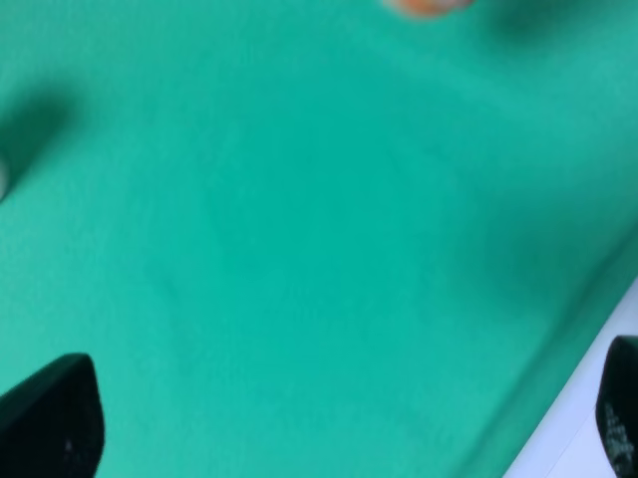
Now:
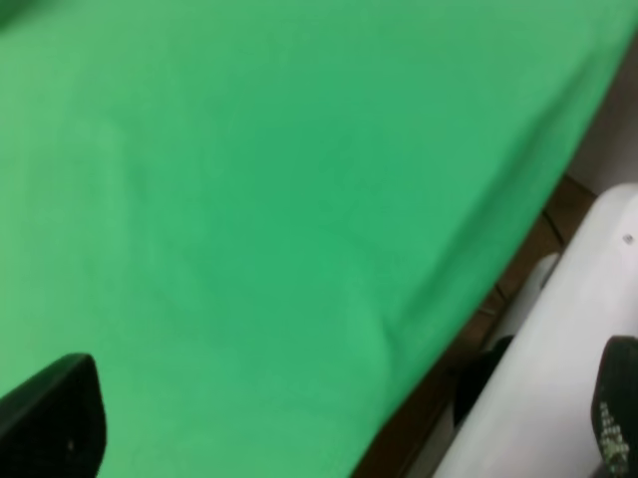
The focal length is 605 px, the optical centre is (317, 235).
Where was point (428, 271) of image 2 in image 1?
[463, 444]
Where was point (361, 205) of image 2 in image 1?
[398, 370]
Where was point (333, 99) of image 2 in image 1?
[370, 241]
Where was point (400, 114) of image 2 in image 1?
[440, 258]
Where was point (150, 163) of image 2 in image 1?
[189, 325]
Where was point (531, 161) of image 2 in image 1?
[580, 313]
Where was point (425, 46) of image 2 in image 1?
[471, 168]
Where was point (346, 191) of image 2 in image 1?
[383, 354]
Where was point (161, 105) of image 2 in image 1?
[196, 255]
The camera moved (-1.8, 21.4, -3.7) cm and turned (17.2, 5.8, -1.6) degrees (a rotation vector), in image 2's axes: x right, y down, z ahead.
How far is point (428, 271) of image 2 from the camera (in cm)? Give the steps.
In image 1: (463, 444)
Lens distortion: small
Corrected for the turn = (463, 444) rotated by (-17.2, -5.8, 1.6) degrees = (409, 675)
Disparity in y = 675 - 271 = 404 px
Pixels from centre = 675 - 235 = 440 px
Depth = (focal length · move down - pixels from centre · move ahead) / disparity = (605 · 21.4 - 440 · (-3.7)) / 404 = (12947 - (-1628)) / 404 = 14575 / 404 = 36.1 cm
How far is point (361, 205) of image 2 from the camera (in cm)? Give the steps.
In image 1: (398, 370)
Lens distortion: small
Corrected for the turn = (398, 370) rotated by (-17.2, -5.8, 1.6) degrees = (335, 581)
Disparity in y = 581 - 205 = 376 px
Pixels from centre = 581 - 235 = 346 px
Depth = (focal length · move down - pixels from centre · move ahead) / disparity = (605 · 21.4 - 346 · (-3.7)) / 376 = (12947 - (-1280.2)) / 376 = 14227.2 / 376 = 37.8 cm
